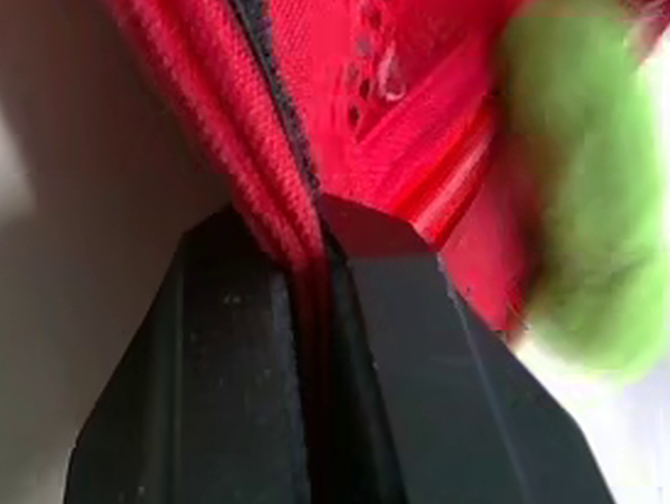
**Question:** Tell me the distance from the viewpoint to point (497, 397).
a. 4cm
b. 13cm
c. 7cm
d. 2cm
**Answer:** c

**Question:** When you look at this photo, can you tell me which of the two, point (409, 417) or point (502, 145), is positioned farther away from the camera that took it?
a. point (502, 145)
b. point (409, 417)
**Answer:** a

**Question:** How much distance separates the camera from point (368, 64)?
a. 8cm
b. 14cm
**Answer:** b

**Question:** Can you tell me whether point (578, 96) or point (377, 390) is closer to the camera?
a. point (578, 96)
b. point (377, 390)
**Answer:** b

**Question:** Along the viewing direction, how far away is point (187, 370)?
a. 3cm
b. 7cm
c. 13cm
**Answer:** b

**Question:** What's the straight distance from point (497, 397) over to point (502, 145)?
a. 7cm
b. 12cm
**Answer:** b

